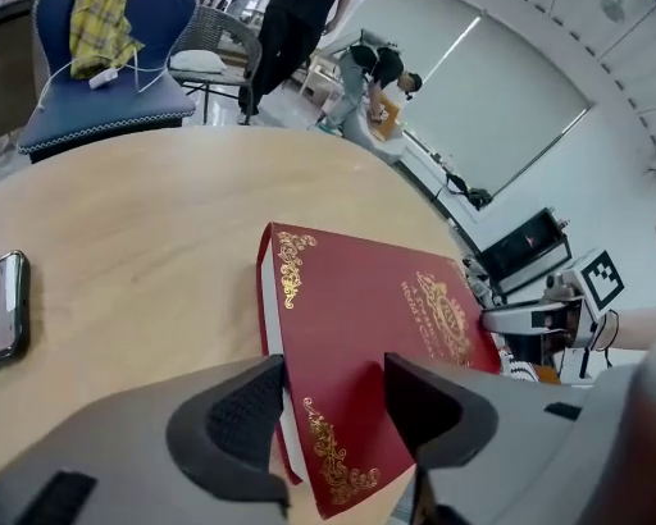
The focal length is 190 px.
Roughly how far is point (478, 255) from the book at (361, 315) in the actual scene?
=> 2432 mm
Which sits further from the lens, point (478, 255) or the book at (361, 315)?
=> Point (478, 255)
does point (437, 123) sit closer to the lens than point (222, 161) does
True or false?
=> False
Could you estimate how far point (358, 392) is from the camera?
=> 91 mm
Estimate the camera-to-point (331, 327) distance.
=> 104 mm
